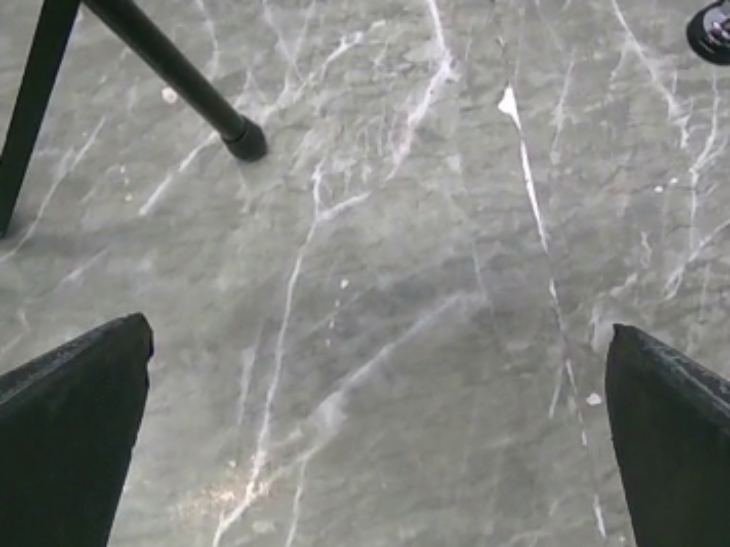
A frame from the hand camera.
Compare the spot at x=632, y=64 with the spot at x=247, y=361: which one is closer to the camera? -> In this photo, of the spot at x=632, y=64 and the spot at x=247, y=361, the one closer to the camera is the spot at x=247, y=361.
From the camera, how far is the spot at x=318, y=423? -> The estimated depth of the spot at x=318, y=423 from the camera is 0.357 m.
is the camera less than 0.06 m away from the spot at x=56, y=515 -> Nope.
